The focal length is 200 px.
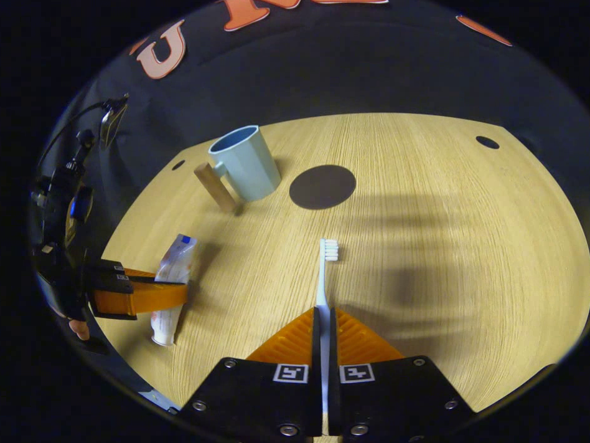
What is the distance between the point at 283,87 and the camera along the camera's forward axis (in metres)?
0.378

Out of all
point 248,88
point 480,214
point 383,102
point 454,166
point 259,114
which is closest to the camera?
point 480,214

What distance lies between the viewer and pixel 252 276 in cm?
19.5

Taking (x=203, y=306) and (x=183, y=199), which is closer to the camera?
(x=203, y=306)

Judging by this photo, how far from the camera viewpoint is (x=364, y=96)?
13.81 inches

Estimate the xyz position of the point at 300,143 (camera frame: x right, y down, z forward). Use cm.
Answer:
(0.7, -16.8, 35.6)

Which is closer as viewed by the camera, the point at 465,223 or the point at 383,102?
the point at 465,223

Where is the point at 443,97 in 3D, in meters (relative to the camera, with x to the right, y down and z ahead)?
(0.309, -0.321, 0.262)

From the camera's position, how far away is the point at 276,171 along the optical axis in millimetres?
266

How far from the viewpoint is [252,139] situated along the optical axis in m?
0.206

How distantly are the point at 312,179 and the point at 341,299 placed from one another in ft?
0.595

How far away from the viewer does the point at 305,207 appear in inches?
9.24

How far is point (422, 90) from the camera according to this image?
0.274 meters

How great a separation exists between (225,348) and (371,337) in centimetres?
14.2

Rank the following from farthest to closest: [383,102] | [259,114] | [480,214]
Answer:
[259,114]
[383,102]
[480,214]

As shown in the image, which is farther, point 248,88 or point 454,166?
point 248,88

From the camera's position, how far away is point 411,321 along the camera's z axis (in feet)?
0.392

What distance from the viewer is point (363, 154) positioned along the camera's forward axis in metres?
0.277

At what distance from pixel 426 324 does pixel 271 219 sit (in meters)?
0.205

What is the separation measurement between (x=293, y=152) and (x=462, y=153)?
290 millimetres

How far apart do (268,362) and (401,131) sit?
0.409 metres

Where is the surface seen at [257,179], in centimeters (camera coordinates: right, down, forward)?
(-4.7, -6.0, 24.4)

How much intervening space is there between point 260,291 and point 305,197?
0.136 m
